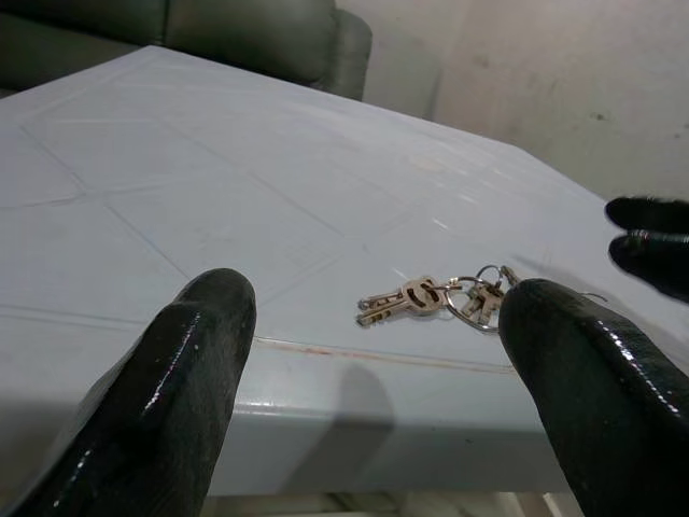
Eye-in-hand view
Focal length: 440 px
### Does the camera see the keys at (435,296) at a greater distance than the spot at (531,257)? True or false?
false

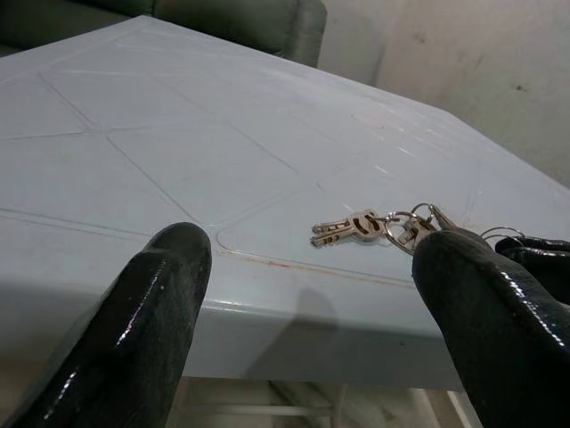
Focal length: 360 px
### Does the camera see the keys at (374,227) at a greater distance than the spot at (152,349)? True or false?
true

